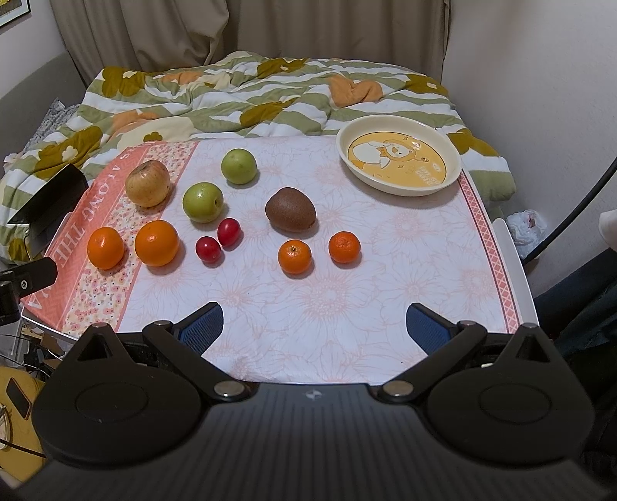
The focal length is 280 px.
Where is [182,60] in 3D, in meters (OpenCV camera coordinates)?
(-0.687, -0.933, 1.200)

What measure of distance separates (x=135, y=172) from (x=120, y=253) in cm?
12.1

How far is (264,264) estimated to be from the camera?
1.079 feet

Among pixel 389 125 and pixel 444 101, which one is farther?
pixel 444 101

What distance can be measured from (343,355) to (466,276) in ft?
0.581

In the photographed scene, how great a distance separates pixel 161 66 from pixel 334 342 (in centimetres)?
161.0

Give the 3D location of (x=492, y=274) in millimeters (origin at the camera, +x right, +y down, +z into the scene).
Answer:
(221, 46, 302)

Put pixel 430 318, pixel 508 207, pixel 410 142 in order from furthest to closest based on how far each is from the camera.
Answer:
pixel 508 207 > pixel 410 142 > pixel 430 318

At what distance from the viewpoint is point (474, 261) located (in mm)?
322

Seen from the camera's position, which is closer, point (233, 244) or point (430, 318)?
point (430, 318)

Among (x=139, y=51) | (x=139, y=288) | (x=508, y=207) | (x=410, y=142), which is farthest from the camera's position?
(x=139, y=51)

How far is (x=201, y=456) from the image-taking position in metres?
0.035

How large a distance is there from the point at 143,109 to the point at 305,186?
0.908 meters

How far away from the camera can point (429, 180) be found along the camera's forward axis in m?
0.405

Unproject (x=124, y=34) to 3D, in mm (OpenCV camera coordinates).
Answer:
(-1017, -1096, 1009)

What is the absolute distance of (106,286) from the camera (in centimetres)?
30.6

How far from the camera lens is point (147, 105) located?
0.918 meters

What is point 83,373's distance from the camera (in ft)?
0.159

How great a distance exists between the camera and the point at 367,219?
1.207ft

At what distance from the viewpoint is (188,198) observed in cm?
34.0

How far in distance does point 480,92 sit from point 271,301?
3.805 feet

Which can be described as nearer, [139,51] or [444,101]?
[444,101]

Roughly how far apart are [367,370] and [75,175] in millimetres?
990
